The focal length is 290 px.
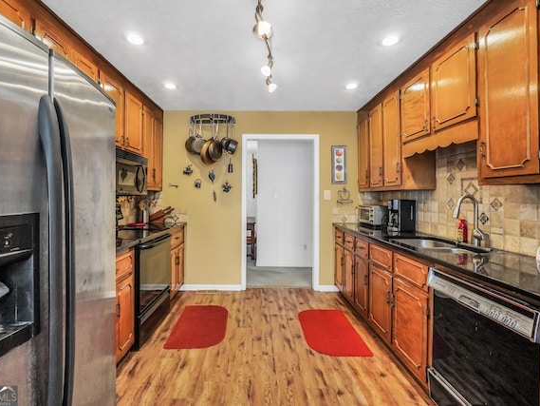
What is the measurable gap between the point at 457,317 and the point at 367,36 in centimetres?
193

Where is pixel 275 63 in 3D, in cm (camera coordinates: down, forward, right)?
(-122, 253, 5)

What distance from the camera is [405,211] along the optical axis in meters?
3.01

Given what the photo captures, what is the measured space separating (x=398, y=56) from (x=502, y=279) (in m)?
1.91

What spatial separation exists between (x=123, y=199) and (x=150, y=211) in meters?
0.57

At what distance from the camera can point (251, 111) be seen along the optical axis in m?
3.87

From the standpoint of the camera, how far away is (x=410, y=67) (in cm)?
262

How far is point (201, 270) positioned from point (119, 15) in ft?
9.70

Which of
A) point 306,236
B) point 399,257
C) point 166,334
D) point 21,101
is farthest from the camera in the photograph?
point 306,236

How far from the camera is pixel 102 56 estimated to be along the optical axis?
7.71 feet

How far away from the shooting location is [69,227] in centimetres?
67

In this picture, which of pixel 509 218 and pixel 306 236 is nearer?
pixel 509 218

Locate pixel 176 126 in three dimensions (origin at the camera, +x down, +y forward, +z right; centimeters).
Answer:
(-102, 386, -126)

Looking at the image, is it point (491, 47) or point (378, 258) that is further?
point (378, 258)

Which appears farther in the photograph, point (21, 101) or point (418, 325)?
point (418, 325)

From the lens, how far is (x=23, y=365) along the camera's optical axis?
1.94ft

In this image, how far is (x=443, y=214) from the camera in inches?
105

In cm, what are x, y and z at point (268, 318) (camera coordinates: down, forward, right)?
(121, 303, -2)

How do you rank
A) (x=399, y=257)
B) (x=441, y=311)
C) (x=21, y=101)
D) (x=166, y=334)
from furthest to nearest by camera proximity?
1. (x=166, y=334)
2. (x=399, y=257)
3. (x=441, y=311)
4. (x=21, y=101)

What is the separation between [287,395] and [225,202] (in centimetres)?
249

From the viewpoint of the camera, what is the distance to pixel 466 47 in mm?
1938

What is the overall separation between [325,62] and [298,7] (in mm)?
795

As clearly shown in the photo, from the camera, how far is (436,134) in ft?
7.52
